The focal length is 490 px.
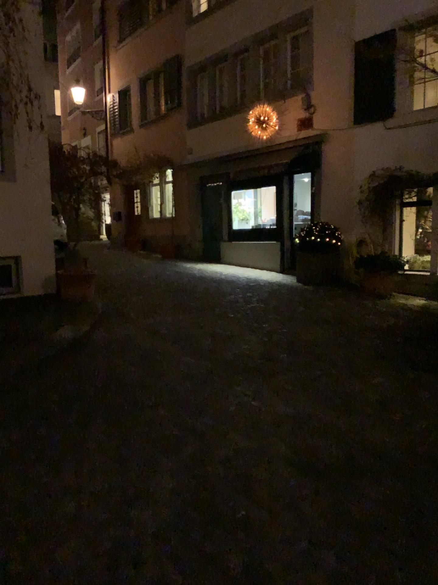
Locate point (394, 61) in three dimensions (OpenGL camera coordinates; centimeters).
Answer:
(157, 200, -432)

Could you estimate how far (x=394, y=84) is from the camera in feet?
14.8

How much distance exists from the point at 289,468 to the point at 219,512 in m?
0.54

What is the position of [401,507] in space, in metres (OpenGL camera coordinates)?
(0.85, -1.03, -2.26)

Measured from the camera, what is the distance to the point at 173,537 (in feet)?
6.63

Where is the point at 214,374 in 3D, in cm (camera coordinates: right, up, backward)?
(-3, -75, -412)

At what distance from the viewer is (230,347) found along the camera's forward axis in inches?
194

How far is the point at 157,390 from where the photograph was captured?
375 cm

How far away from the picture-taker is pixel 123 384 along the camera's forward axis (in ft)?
12.8

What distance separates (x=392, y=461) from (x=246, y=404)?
110 cm

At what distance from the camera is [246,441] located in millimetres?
2910

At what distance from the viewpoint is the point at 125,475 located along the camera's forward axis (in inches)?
99.4

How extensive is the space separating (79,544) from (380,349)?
3.59m

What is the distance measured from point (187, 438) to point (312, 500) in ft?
2.99

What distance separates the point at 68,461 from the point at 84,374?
1.48 metres

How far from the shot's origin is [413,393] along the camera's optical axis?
12.1 feet

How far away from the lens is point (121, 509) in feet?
7.29
